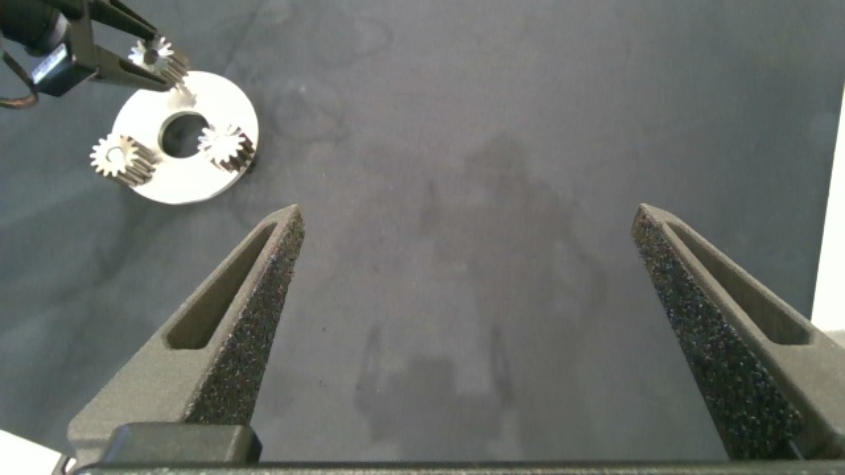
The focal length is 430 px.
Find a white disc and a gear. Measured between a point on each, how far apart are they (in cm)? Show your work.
White disc: pixel (189, 180), depth ≈ 40.5 cm
Gear: pixel (124, 160), depth ≈ 37.6 cm
Difference in the image plane ≈ 4.4 cm
Depth difference = 40.5 - 37.6 = 2.9 cm
Straight-line distance = sqrt(difference in the image plane^2 + depth difference^2) = sqrt(4.4^2 + 2.9^2) = 5.3 cm
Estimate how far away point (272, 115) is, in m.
0.43
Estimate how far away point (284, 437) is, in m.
0.36
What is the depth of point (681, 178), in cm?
41.8
